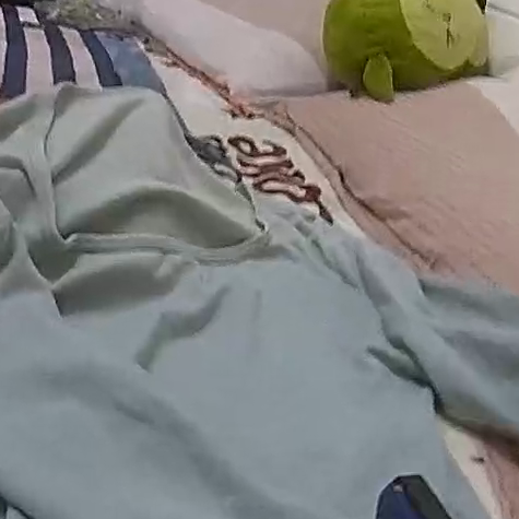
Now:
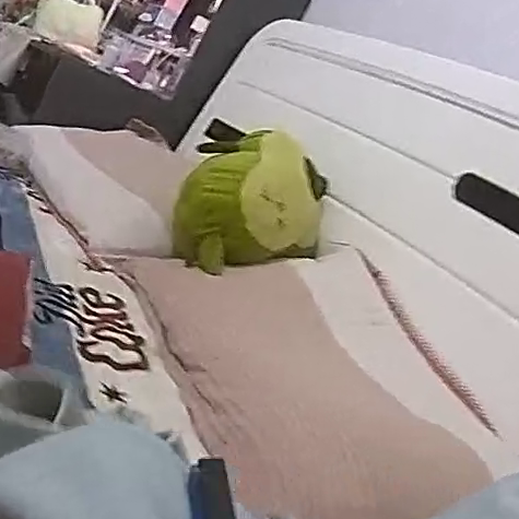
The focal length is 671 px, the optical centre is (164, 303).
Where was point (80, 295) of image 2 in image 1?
[231, 146]
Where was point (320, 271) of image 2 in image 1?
[504, 89]
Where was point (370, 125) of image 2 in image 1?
out of view
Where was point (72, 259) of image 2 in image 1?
[213, 109]
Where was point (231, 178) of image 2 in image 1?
out of view
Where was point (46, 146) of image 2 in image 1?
out of view
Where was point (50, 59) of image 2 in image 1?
out of view
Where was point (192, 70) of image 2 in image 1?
out of view
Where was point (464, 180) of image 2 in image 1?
out of view
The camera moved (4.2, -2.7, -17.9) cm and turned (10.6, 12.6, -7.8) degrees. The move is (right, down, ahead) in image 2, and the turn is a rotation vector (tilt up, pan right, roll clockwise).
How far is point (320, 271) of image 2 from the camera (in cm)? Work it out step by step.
In image 1: (504, 89)
Lens distortion: too large to triangulate
Estimated depth ≈ 112.7 cm
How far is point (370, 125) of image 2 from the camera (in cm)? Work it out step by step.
In image 1: out of view, so can't triangulate
Estimated depth ≈ 129.1 cm
